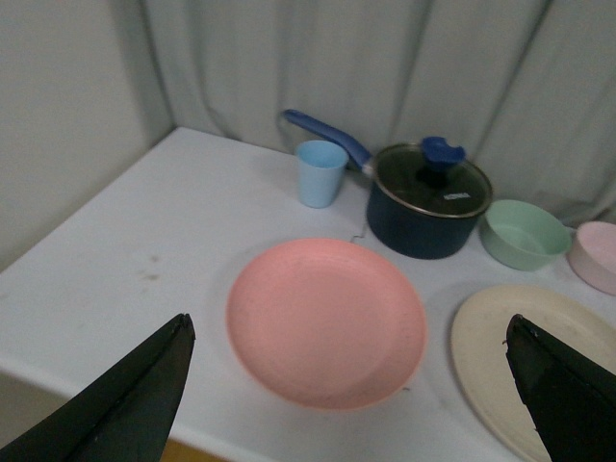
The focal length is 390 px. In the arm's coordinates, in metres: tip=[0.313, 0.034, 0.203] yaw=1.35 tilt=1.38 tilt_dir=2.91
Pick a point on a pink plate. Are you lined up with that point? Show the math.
Pink plate: pixel (324, 320)
Where the gripper would land if it went straight down: below the picture
Error right in the picture: about 0.044 m
Error up in the picture: about 0.214 m
Picture right, in the arm's axes = (cos(yaw), sin(yaw)) = (cos(1.35), sin(1.35)) = (0.219, 0.976)
Picture up, in the arm's axes = (-sin(yaw), cos(yaw)) = (-0.976, 0.219)
Move = error right * picture right + error up * picture up = 0.044 * (0.219, 0.976) + 0.214 * (-0.976, 0.219) = (-0.199, 0.090) m
New position = tip + move = (0.313, 0.034) + (-0.199, 0.090) = (0.114, 0.124) m
Length of the move = sqrt((-0.199)^2 + 0.090^2) = 0.218 m
Lined up (within 0.02 m)? 0.218 >= 0.02, so no
